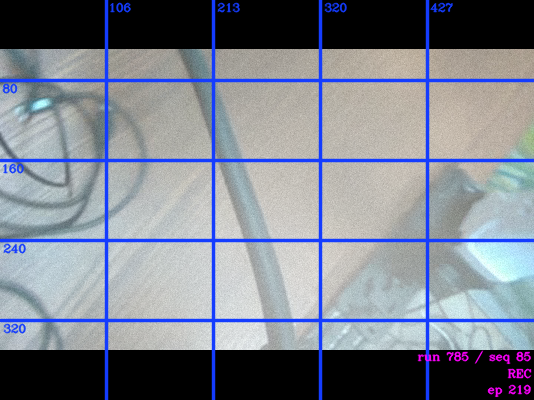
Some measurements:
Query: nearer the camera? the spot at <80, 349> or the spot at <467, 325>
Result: The spot at <80, 349>.
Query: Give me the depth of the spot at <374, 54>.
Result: 603 mm.
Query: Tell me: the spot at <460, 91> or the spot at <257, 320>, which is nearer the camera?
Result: The spot at <257, 320>.
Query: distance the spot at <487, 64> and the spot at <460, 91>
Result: 71 mm.
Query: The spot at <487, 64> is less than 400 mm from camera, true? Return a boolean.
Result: False
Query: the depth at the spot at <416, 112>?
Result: 612 mm.
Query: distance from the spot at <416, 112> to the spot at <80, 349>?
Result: 469 mm.
